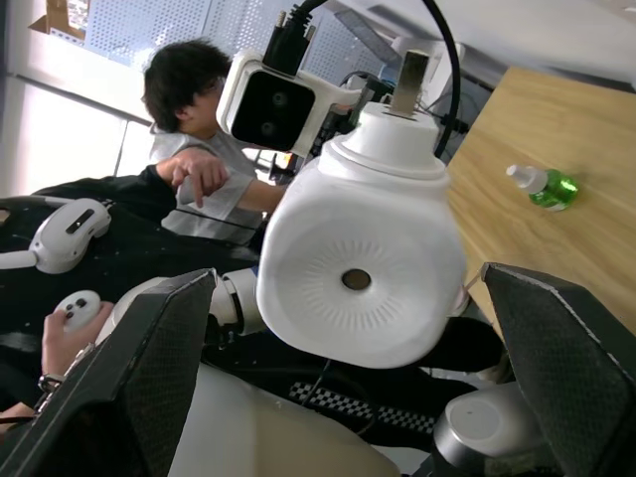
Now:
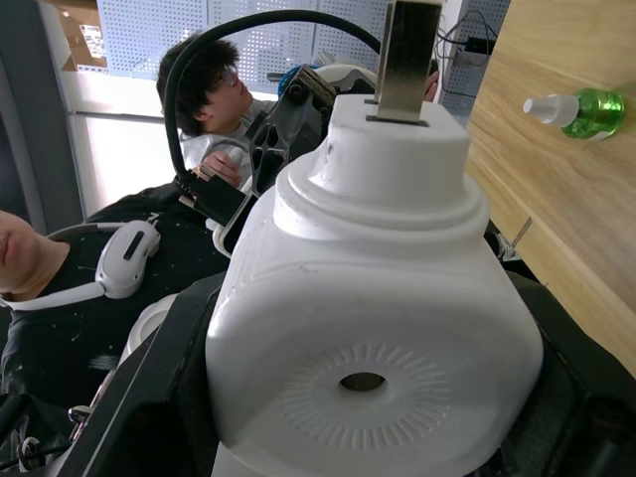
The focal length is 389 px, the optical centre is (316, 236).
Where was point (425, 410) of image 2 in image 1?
moved
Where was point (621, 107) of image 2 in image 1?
[575, 189]
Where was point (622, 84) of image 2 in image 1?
[577, 173]
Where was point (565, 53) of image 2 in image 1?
[535, 141]
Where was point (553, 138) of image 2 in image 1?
[516, 204]
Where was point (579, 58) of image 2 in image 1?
[546, 147]
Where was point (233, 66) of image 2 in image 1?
[224, 78]
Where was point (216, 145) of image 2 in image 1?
[190, 146]
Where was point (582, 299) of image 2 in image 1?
hidden
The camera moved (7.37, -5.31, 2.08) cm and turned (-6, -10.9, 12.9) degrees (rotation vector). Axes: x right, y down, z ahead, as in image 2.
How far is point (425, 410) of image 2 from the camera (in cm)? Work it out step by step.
Same point in image 1: it moved, so can't triangulate
Depth by eye: about 7.1 cm
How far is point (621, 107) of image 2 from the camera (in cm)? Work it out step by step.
Same point in image 1: (575, 189)
Lens distortion: too large to triangulate
Depth by eye: about 34.5 cm
